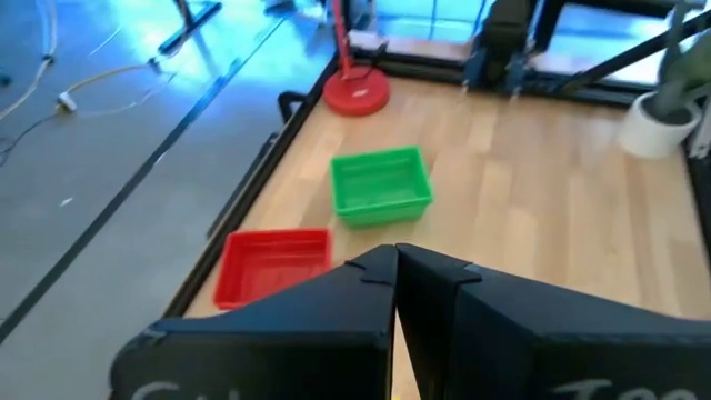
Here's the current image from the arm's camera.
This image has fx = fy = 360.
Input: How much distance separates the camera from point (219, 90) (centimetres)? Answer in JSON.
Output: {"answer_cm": 257.3}
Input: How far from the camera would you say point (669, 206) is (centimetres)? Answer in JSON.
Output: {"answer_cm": 59.5}
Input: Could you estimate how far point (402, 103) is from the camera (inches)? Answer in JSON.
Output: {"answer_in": 31.9}
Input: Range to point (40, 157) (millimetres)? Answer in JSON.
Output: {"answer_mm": 2294}
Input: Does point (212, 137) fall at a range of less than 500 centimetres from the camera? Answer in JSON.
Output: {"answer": true}
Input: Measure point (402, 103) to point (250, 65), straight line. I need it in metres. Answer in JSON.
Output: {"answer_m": 2.308}
